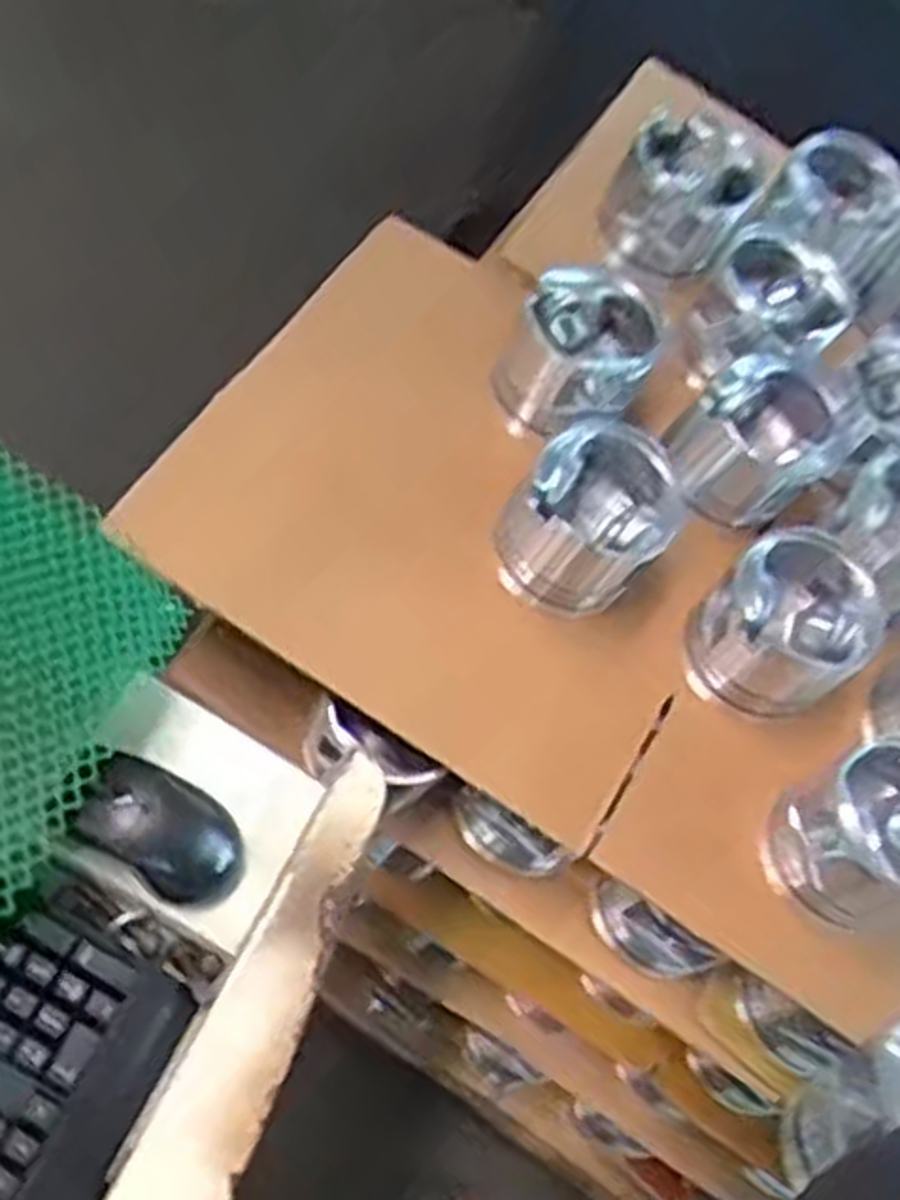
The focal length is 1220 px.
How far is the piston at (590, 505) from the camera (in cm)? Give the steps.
Opposite edges: (646, 435), (532, 604)
Physical size ≈ 14.8 cm
Apparent size = sqrt((646 - 532)^2 + (604 - 435)^2) = 204 px
Distance = focal length * physical size / apparent size = 1220 * 14.8 / 204 = 88.5 cm
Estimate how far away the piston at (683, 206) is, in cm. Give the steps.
Opposite edges: (722, 118), (635, 271)
Physical size ≈ 14.9 cm
Apparent size = sqrt((722 - 635)^2 + (271 - 118)^2) = 176 px
Distance = focal length * physical size / apparent size = 1220 * 14.9 / 176 = 103.3 cm
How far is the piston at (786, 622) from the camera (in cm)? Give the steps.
Opposite edges: (842, 548), (703, 699)
Physical size ≈ 14.7 cm
Apparent size = sqrt((842 - 703)^2 + (699 - 548)^2) = 205 px
Distance = focal length * physical size / apparent size = 1220 * 14.7 / 205 = 87.5 cm
